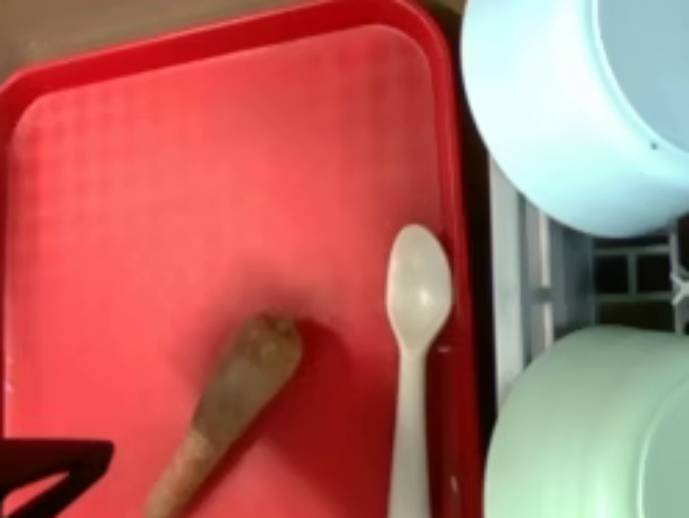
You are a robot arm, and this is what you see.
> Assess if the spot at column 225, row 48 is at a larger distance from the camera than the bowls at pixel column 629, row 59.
yes
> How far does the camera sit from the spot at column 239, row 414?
~43.3 centimetres
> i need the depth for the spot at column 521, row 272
~29.7 centimetres
